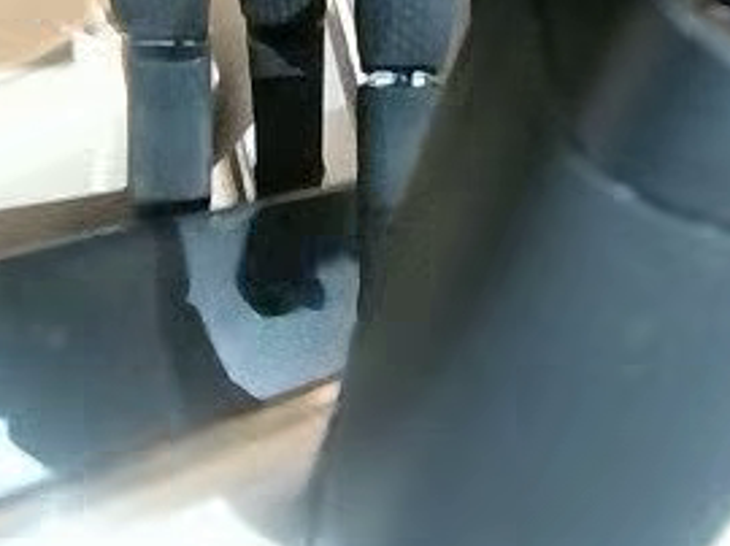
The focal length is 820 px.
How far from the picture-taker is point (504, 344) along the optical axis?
62mm

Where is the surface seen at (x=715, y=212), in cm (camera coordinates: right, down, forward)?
(2.2, -0.4, 5.2)

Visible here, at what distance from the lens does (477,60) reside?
6.1 centimetres

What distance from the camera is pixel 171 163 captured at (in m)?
0.153

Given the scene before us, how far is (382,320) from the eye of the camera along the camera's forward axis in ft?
0.247

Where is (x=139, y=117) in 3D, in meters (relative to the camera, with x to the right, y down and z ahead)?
(-0.040, -0.028, 0.147)

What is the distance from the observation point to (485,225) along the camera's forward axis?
2.37 inches

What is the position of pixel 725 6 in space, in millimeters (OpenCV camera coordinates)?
(23, -17, 51)

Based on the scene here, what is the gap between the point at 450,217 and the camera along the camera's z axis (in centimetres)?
6.4

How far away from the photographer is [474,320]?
6.3 centimetres

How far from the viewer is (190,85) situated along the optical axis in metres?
0.146

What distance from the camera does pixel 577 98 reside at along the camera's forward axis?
52 millimetres
